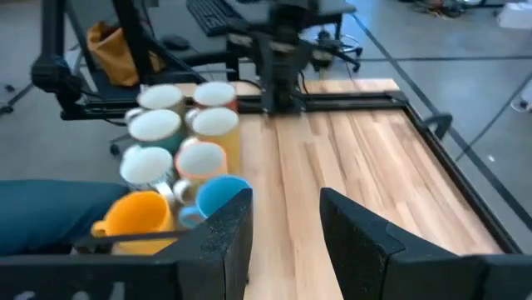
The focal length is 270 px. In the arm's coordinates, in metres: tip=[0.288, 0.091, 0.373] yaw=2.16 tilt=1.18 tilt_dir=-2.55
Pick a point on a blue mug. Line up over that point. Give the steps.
Blue mug: pixel (220, 188)
Going straight down, the gripper lands: below the image
Offset right in the image ≈ -0.086 m
Offset up in the image ≈ 0.213 m
Image right, in the arm's axes = (cos(yaw), sin(yaw)) = (cos(2.16), sin(2.16)) = (-0.556, 0.831)
Image up, in the arm's axes = (-sin(yaw), cos(yaw)) = (-0.831, -0.556)
Move = offset right * image right + offset up * image up = -0.086 * (-0.556, 0.831) + 0.213 * (-0.831, -0.556) = (-0.129, -0.190) m
New position = tip + move = (0.288, 0.091) + (-0.129, -0.190) = (0.159, -0.099) m
Length of the move = sqrt((-0.129)^2 + (-0.190)^2) = 0.230 m
Lined up before moving (within 0.02 m)? 0.230 >= 0.02, so no
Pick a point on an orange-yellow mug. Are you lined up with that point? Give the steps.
Orange-yellow mug: pixel (139, 213)
Going straight down, the gripper lands: below the image
Offset right in the image ≈ -0.208 m
Offset up in the image ≈ 0.170 m
Image right, in the arm's axes = (cos(yaw), sin(yaw)) = (cos(2.16), sin(2.16)) = (-0.556, 0.831)
Image up, in the arm's axes = (-sin(yaw), cos(yaw)) = (-0.831, -0.556)
Move = offset right * image right + offset up * image up = -0.208 * (-0.556, 0.831) + 0.170 * (-0.831, -0.556) = (-0.026, -0.267) m
New position = tip + move = (0.288, 0.091) + (-0.026, -0.267) = (0.262, -0.176) m
Length of the move = sqrt((-0.026)^2 + (-0.267)^2) = 0.268 m
Lined up (within 0.02 m)? 0.268 >= 0.02, so no
